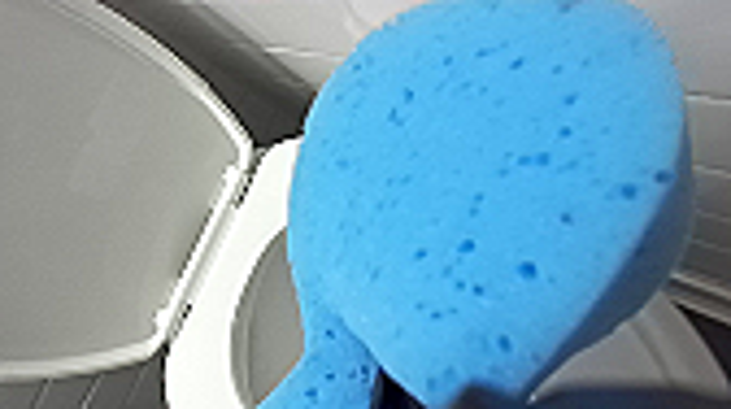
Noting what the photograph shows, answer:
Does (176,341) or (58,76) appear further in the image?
(176,341)

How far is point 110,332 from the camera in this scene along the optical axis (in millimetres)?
420

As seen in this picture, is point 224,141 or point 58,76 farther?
point 224,141

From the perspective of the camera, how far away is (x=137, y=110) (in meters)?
0.387

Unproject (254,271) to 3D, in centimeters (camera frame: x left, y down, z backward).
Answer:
(11.2, 7.1, -42.4)

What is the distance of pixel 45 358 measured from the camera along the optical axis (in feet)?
1.265

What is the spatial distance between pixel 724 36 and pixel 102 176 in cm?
50.1

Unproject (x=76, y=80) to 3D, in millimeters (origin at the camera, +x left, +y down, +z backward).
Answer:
(260, -119, -351)

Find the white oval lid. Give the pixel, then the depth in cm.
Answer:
[97, 184], 38.8 cm

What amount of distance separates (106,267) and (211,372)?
6.29 inches

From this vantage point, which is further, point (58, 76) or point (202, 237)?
point (202, 237)

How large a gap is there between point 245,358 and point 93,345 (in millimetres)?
163

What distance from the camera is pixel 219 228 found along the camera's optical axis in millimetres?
442

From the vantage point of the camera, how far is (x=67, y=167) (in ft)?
1.213

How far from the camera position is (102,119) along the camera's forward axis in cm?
37.4

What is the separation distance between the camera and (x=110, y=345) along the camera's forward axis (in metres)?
0.421

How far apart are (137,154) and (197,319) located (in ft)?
0.632

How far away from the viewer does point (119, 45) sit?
35.7cm
